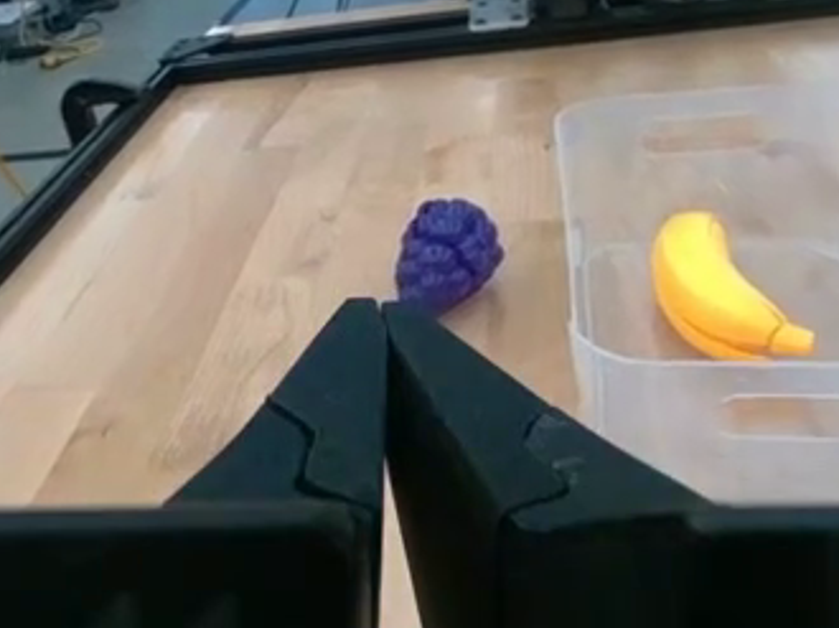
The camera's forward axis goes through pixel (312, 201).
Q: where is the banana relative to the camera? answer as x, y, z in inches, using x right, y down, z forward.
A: [6.3, 1.8, 12.5]
